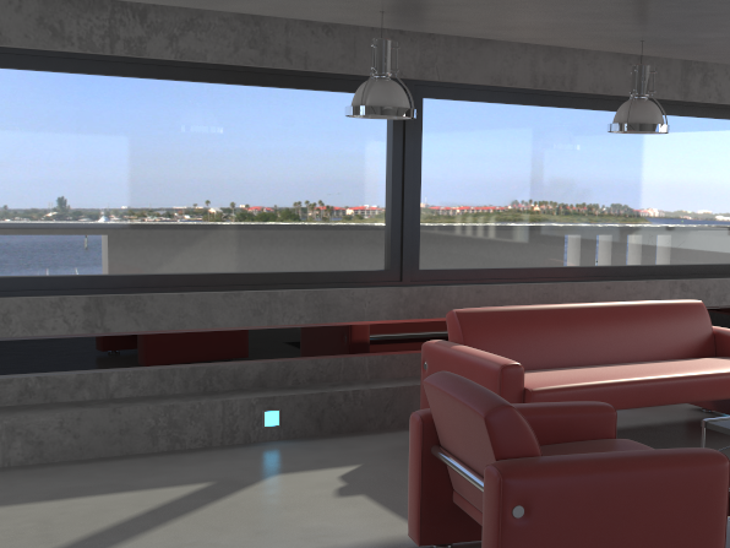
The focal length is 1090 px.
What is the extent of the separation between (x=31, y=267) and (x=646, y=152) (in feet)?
16.2

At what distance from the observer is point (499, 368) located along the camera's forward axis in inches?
255

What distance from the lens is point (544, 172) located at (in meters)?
8.55

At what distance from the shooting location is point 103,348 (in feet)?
23.2

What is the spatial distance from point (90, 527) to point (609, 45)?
431 cm

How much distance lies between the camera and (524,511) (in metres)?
4.08

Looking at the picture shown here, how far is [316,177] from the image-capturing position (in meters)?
7.75

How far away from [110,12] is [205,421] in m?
2.60

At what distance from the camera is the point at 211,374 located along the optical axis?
7.39 metres

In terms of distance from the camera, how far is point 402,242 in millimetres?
8008

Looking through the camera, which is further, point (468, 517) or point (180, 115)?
point (180, 115)

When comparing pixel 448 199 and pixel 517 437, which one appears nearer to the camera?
pixel 517 437

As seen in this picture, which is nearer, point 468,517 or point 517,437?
point 517,437

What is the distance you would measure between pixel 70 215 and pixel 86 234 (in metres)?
0.16

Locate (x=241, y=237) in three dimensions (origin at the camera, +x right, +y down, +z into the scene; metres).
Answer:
(-0.84, -0.25, 7.55)

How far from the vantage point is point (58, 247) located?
7057mm

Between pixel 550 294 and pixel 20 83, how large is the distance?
4114 mm

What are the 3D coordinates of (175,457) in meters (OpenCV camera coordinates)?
(-1.17, 1.14, 6.80)

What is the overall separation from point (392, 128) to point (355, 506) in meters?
3.13

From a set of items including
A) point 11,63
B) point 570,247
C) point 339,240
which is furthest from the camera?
point 570,247

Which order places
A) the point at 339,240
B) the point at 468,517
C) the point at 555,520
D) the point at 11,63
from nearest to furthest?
the point at 555,520 → the point at 468,517 → the point at 11,63 → the point at 339,240

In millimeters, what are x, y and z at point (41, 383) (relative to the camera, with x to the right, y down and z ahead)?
(-2007, 683, 6933)

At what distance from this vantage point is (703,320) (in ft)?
26.6
